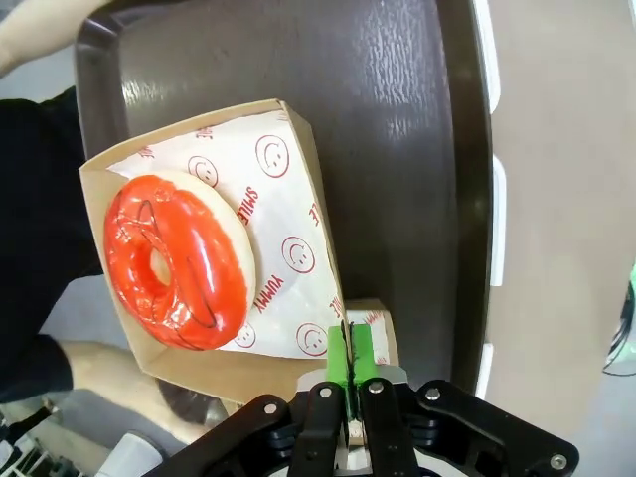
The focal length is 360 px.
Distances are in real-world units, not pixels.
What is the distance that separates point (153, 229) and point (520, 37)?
1.434 ft

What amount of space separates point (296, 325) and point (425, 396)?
0.284 ft

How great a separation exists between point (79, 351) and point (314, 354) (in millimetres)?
437

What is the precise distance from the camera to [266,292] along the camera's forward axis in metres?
0.171

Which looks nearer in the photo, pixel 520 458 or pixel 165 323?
pixel 520 458

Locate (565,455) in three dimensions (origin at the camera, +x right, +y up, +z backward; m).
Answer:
(0.061, -0.052, -0.062)

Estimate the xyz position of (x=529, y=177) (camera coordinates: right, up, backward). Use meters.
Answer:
(0.266, 0.083, -0.392)

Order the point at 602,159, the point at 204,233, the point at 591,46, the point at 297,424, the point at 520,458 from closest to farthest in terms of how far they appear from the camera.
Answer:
the point at 520,458 < the point at 297,424 < the point at 204,233 < the point at 591,46 < the point at 602,159

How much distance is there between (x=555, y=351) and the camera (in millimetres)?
471

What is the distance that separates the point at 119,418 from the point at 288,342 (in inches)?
115.13

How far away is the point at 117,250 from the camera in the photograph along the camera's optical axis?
0.157 m

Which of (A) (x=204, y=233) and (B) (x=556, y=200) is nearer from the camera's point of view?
(A) (x=204, y=233)

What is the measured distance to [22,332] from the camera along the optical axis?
1.134 ft

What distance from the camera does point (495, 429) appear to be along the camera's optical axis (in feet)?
0.259

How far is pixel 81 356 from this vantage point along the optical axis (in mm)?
423

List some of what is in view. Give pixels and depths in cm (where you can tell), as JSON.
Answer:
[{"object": "carton", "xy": [224, 372]}, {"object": "tray", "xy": [397, 130]}, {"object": "red donut", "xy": [177, 260], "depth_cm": 14.3}]

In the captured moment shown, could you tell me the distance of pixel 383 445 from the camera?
0.250ft

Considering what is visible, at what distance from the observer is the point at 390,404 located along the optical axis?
94 millimetres
